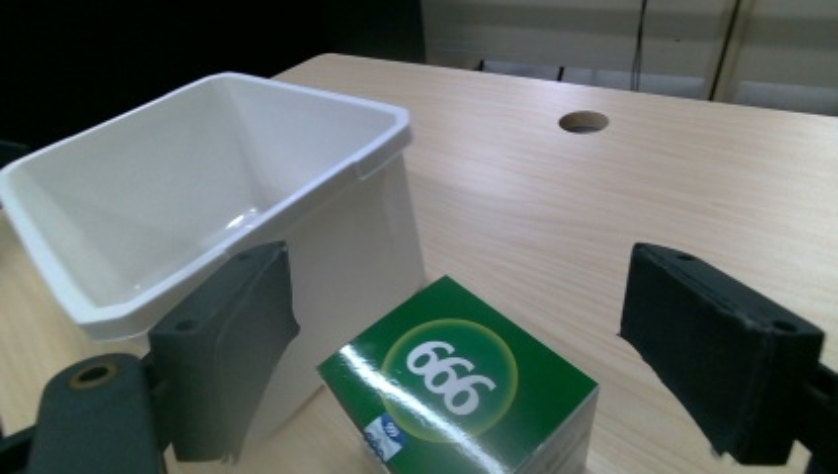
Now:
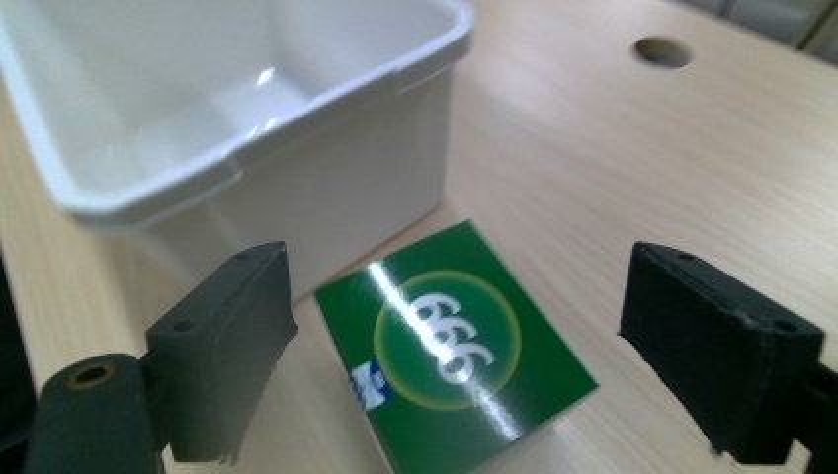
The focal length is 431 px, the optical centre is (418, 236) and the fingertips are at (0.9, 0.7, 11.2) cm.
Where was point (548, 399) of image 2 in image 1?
[553, 408]
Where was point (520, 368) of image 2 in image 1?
[521, 388]
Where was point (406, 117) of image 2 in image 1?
[372, 202]
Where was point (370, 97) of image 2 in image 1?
[337, 187]
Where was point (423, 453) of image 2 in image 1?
out of view
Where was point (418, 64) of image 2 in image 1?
[371, 154]
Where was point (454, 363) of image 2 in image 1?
[459, 396]
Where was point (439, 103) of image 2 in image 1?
[399, 185]
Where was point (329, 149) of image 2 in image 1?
[310, 238]
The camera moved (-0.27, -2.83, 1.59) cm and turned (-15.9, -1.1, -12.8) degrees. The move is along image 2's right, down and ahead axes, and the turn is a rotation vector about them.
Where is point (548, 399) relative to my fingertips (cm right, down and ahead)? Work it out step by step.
Same point in image 1: (553, 408)
Lens distortion: small
With the camera's turn undone = (553, 408) rotated by (15.9, 1.1, 12.8) degrees = (526, 306)
Shift in y = 306 - 399 = -93 px
Pixels from centre = 306 - 236 = 70 px
Depth = (focal length × move down - pixels from centre × move ahead) / shift = (431 × (-2.83) - 70 × 1.59) / (-93) = (-1219.73 - 111.3) / (-93) = -1331.03 / (-93) = 14.3 cm
Right of the camera = (x - centre x) × depth / focal length = (548 - 418) × 14.3 / 431 = 4.3 cm
Down from the camera = (y - centre y) × depth / focal length = (399 - 236) × 14.3 / 431 = 5.4 cm
From the fingertips = (right, down, depth) - fingertips = (4.3, 5.4, 14.3) - (0.9, 0.7, 11.2) = (3.4, 4.7, 3.1) cm
Between the fingers? no
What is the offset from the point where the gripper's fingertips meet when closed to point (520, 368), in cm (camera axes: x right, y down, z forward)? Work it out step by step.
Same point in image 1: (521, 388)
Lens distortion: small
With the camera's turn undone = (521, 388) rotated by (15.9, 1.1, 12.8) degrees = (502, 282)
Shift in y = 282 - 368 = -86 px
Pixels from centre = 282 - 236 = 46 px
Depth = (focal length × move down - pixels from centre × move ahead) / shift = (431 × (-2.83) - 46 × 1.59) / (-86) = (-1219.73 - 73.14) / (-86) = -1292.87 / (-86) = 15.0 cm
Right of the camera = (x - centre x) × depth / focal length = (520 - 418) × 15.0 / 431 = 3.5 cm
Down from the camera = (y - centre y) × depth / focal length = (368 - 236) × 15.0 / 431 = 4.6 cm
From the fingertips = (right, down, depth) - fingertips = (3.5, 4.6, 15.0) - (0.9, 0.7, 11.2) = (2.6, 3.9, 3.8) cm
Between the fingers? no
